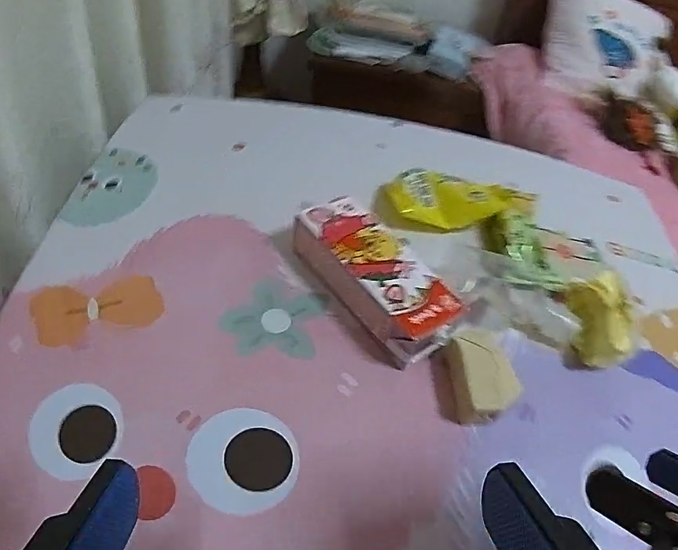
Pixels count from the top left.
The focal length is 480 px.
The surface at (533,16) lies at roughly one thousand one hundred eighty-four millimetres from the camera.
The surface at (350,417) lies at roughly three hundred nineteen millimetres from the camera.
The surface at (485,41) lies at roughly one thousand two hundred fifty-four millimetres from the camera.
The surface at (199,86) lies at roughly eight hundred seventy-four millimetres from the camera.
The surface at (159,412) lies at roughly three hundred one millimetres from the camera.
